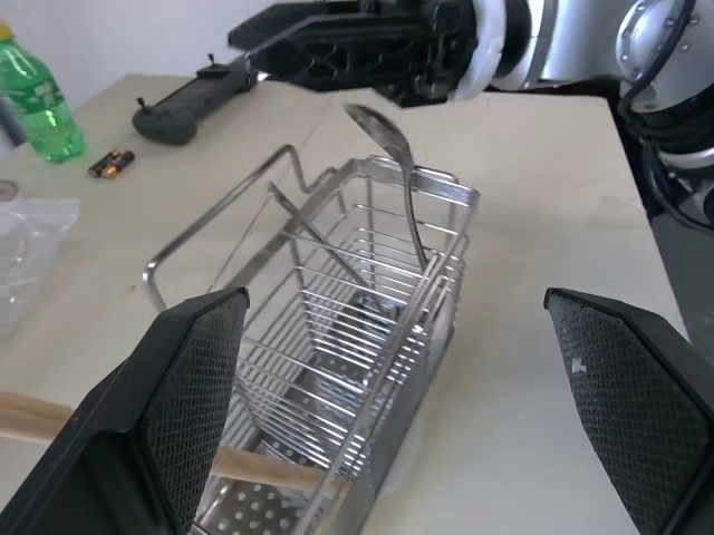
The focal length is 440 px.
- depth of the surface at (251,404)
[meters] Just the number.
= 0.287
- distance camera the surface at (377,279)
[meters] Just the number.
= 0.335
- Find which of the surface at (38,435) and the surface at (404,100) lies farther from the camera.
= surface at (404,100)
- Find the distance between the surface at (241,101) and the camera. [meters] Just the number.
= 0.680
